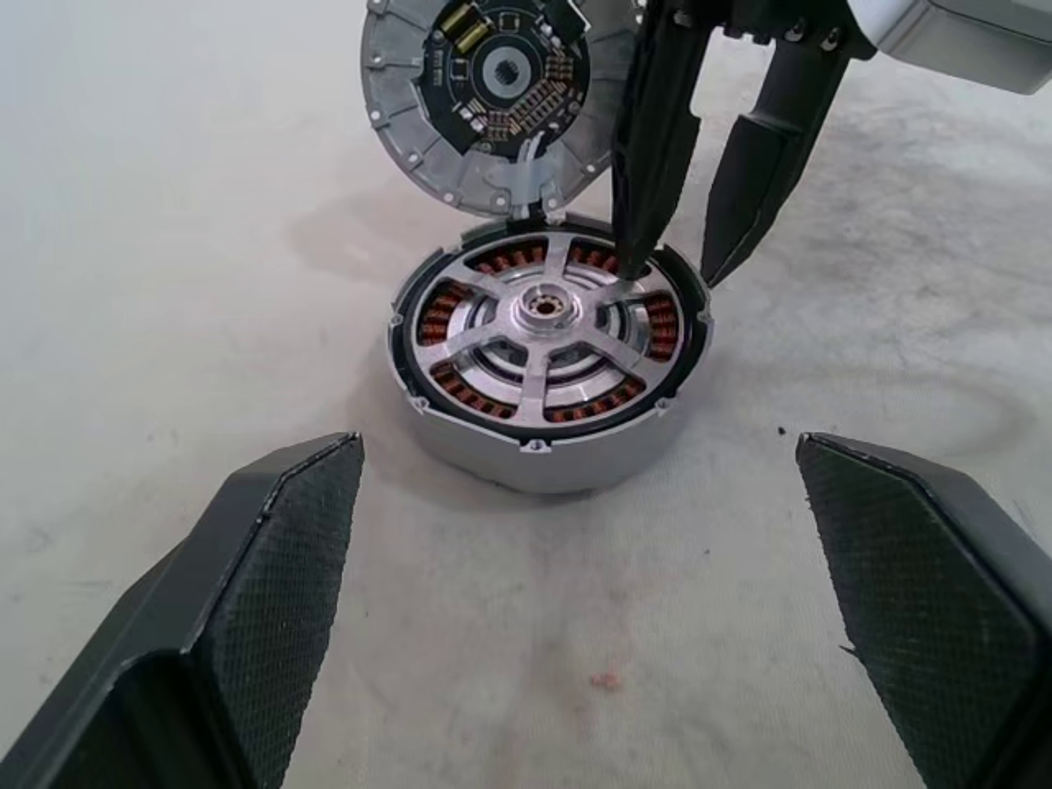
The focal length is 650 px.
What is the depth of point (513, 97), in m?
0.18
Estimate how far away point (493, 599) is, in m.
0.16
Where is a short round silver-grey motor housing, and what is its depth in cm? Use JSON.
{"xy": [546, 369], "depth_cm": 17.6}
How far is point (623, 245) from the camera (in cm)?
18.5
